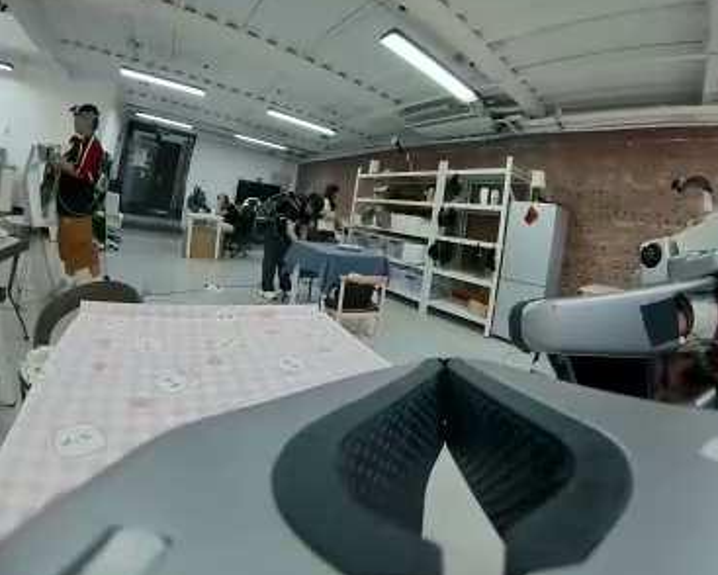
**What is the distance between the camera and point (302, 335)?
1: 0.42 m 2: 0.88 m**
2

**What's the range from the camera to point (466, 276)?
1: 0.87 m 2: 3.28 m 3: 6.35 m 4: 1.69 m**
2

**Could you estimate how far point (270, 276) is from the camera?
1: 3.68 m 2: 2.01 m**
1

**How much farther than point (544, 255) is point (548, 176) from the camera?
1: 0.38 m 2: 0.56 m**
1

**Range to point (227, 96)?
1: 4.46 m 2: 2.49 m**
1

